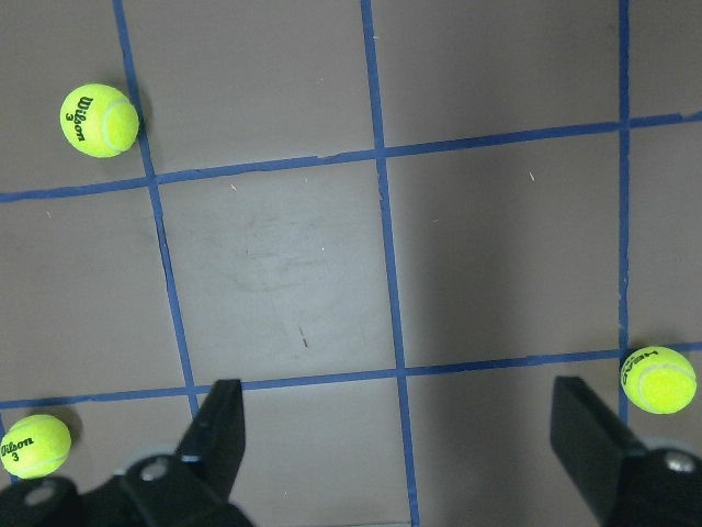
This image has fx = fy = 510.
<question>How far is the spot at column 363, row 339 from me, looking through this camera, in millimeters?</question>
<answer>556</answer>
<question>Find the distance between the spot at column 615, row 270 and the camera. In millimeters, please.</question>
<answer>528</answer>
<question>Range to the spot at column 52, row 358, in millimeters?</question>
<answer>575</answer>
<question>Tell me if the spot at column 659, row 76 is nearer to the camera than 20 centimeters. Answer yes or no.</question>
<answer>no</answer>
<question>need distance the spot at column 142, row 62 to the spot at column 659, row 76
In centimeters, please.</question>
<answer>50.0</answer>
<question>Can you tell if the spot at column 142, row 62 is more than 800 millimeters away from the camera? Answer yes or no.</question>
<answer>no</answer>
